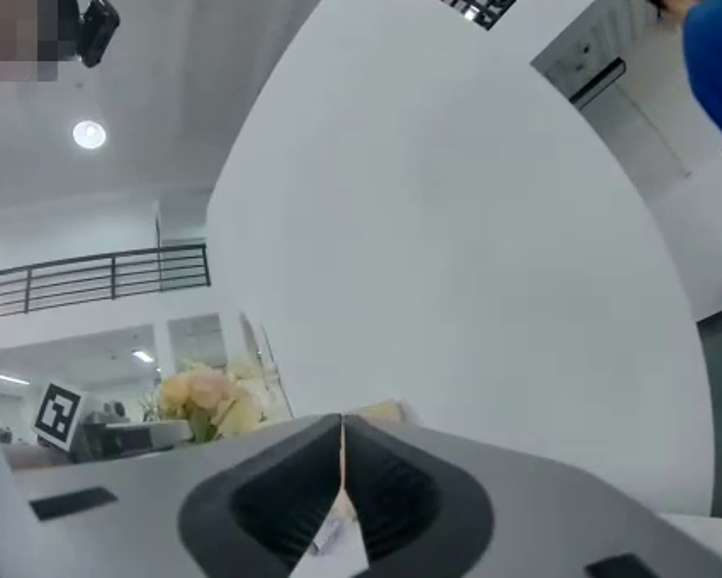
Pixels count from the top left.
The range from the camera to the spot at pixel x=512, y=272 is 35 cm.
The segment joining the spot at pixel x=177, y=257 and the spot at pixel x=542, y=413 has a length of 502 cm.
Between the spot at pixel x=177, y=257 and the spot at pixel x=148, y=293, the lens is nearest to the spot at pixel x=148, y=293.
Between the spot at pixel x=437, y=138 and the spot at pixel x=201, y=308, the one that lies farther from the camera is the spot at pixel x=201, y=308.
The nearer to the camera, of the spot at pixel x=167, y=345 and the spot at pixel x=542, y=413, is the spot at pixel x=542, y=413.
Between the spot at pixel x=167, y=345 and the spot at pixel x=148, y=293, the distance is 92 cm.
